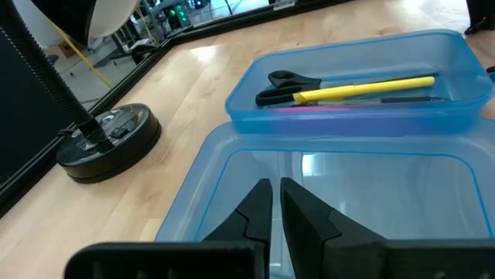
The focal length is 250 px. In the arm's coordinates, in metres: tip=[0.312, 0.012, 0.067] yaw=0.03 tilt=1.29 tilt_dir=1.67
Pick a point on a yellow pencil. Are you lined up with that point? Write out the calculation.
Yellow pencil: at (363, 87)
Where the gripper would land, going straight down: (298, 276)
Gap right in the image: about 0.102 m
Gap up in the image: about 0.180 m
Image right, in the arm's axes = (cos(yaw), sin(yaw)) = (cos(0.03), sin(0.03)) = (1.000, 0.030)
Image up, in the arm's axes = (-sin(yaw), cos(yaw)) = (-0.030, 1.000)
Move = gap right * image right + gap up * image up = 0.102 * (1.000, 0.030) + 0.180 * (-0.030, 1.000) = (0.097, 0.183) m
New position = tip + move = (0.312, 0.012) + (0.097, 0.183) = (0.409, 0.195) m
Length of the move = sqrt(0.097^2 + 0.183^2) = 0.207 m
Lined up (within 0.02 m)? 0.207 >= 0.02, so no
